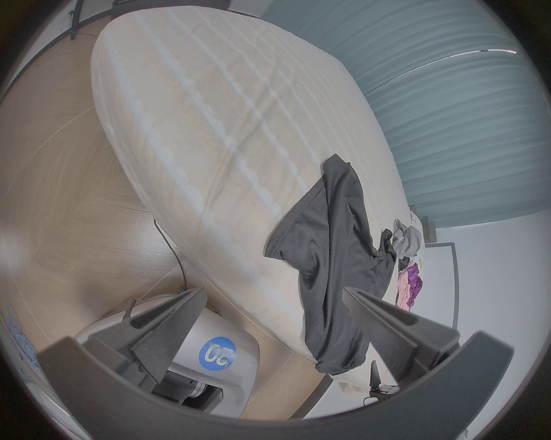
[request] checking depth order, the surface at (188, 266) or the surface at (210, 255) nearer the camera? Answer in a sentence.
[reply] I'd say the surface at (210, 255).
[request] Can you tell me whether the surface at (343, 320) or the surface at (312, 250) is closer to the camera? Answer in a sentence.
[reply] The surface at (312, 250) is the nearer one.
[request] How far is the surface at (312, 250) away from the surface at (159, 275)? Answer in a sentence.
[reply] It's about 51cm.
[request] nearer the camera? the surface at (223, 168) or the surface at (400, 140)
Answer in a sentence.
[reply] The surface at (223, 168) sits closer.
